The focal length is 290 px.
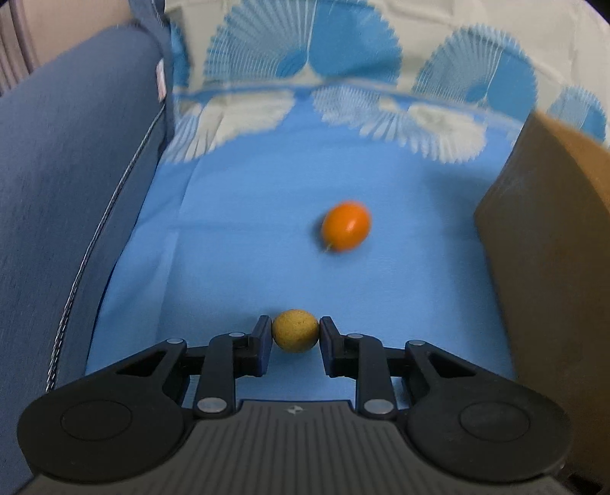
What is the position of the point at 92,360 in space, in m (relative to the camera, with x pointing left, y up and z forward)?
(0.163, -0.084, 0.171)

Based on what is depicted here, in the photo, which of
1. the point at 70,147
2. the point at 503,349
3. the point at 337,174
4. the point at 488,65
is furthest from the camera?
the point at 488,65

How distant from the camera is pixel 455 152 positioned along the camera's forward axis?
0.304m

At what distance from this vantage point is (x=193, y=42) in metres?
0.281

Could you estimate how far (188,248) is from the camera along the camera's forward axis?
228 millimetres

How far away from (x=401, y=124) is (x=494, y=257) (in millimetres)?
215

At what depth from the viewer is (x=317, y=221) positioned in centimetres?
24.3

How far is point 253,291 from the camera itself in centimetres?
20.9

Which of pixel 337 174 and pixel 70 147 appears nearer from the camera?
pixel 70 147

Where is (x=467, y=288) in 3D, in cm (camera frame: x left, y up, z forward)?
(-14.8, -2.9, 21.3)

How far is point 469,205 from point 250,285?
0.785 ft

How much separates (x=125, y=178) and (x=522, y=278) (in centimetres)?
36.8

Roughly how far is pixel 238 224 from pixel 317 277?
83mm

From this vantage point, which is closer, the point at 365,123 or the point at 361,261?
the point at 361,261

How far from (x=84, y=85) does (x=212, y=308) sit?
0.764 feet

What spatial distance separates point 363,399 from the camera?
0.063 metres

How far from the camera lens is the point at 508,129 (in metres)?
0.361

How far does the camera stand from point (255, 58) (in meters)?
0.315

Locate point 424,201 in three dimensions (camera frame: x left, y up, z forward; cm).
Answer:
(-12.8, 5.4, 26.1)

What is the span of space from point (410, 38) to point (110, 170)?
1.341ft

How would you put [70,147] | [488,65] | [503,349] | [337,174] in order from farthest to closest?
[488,65], [337,174], [503,349], [70,147]

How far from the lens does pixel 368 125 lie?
32.4 centimetres

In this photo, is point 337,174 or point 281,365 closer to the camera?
point 281,365
